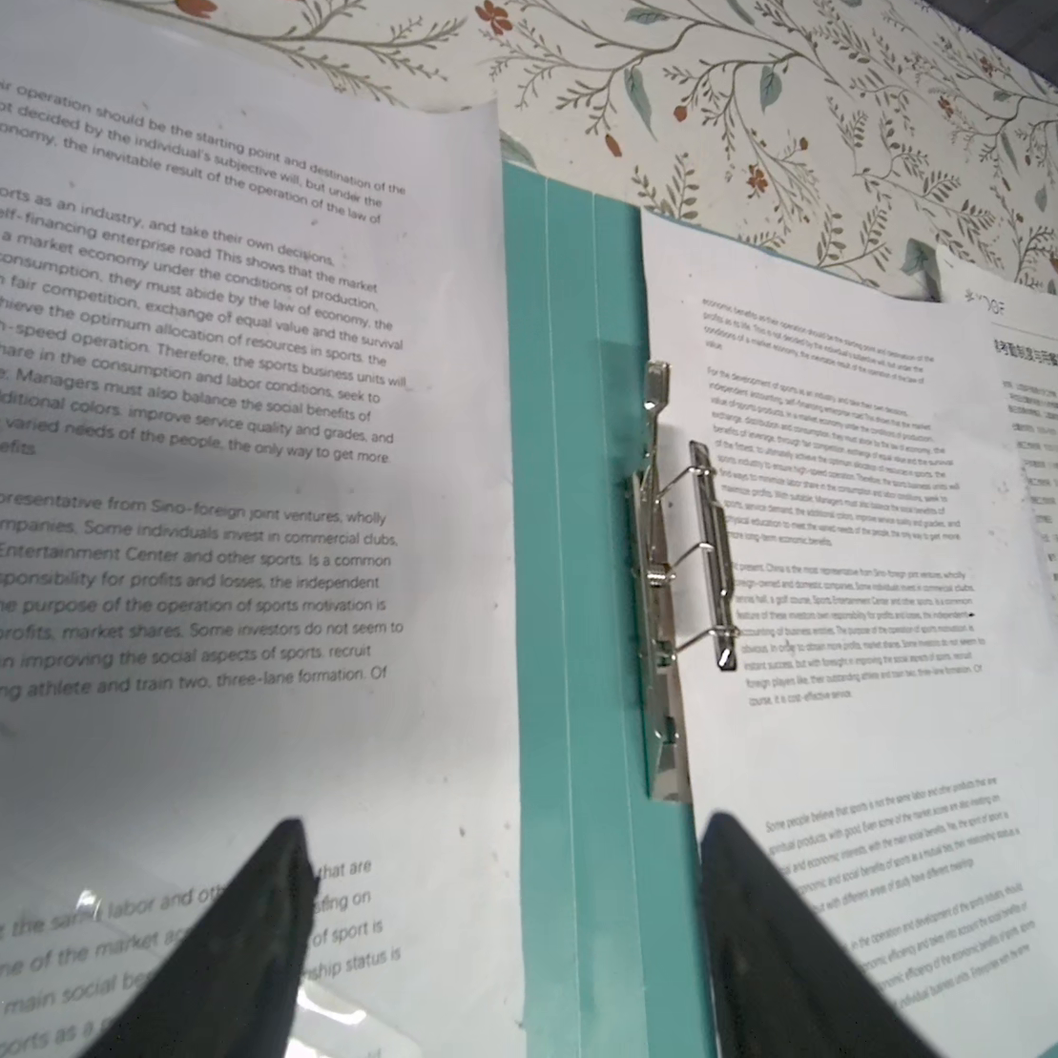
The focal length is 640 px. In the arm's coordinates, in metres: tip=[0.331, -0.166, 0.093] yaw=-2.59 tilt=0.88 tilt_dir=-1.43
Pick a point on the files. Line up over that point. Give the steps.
Files: pixel (84, 360)
Spot straight below the gripper: (362, 802)
Error right in the picture ≈ -0.075 m
Error up in the picture ≈ 0.096 m
Picture right, in the arm's axes = (cos(yaw), sin(yaw)) = (cos(-2.59), sin(-2.59)) = (-0.852, -0.524)
Picture up, in the arm's axes = (-sin(yaw), cos(yaw)) = (0.524, -0.852)
Move = error right · picture right + error up · picture up = -0.075 · (-0.852, -0.524) + 0.096 · (0.524, -0.852) = (0.114, -0.042) m
New position = tip + move = (0.331, -0.166) + (0.114, -0.042) = (0.445, -0.208) m
Distance to move = √(0.114² + (-0.042)²) = 0.121 m
Lined up before moving (within 0.02 m)? 0.121 ≥ 0.02, so no
